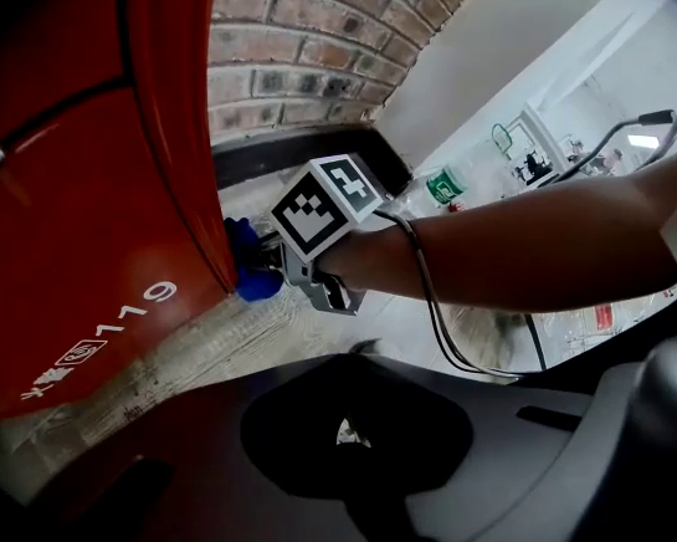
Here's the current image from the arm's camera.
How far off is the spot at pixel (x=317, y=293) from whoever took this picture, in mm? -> 213 mm
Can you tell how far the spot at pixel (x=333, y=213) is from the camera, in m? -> 0.140 m
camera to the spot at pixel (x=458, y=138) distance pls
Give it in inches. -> 14.7 in
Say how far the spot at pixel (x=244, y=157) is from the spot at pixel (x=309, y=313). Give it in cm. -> 32.1 cm
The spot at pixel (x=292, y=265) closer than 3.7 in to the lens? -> Nope
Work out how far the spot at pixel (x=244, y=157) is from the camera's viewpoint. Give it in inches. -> 11.9 in
